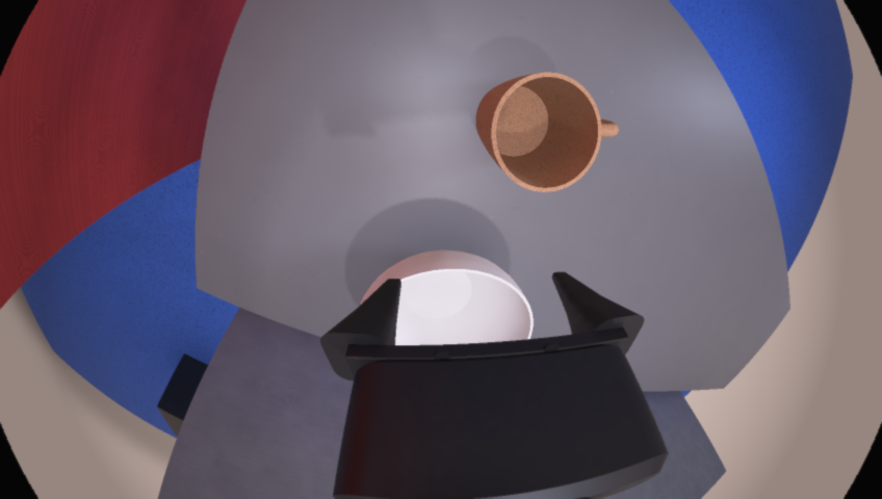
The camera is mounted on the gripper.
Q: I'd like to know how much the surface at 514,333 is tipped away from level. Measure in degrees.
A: 79 degrees
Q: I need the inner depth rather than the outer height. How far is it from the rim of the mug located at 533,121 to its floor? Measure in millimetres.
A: 66 millimeters
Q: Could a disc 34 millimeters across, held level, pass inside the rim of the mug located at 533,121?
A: yes
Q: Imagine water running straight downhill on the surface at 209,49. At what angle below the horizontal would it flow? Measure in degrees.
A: 90 degrees
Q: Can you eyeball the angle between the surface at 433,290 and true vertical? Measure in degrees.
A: 90 degrees
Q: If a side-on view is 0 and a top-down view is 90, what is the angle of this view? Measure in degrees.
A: 59 degrees
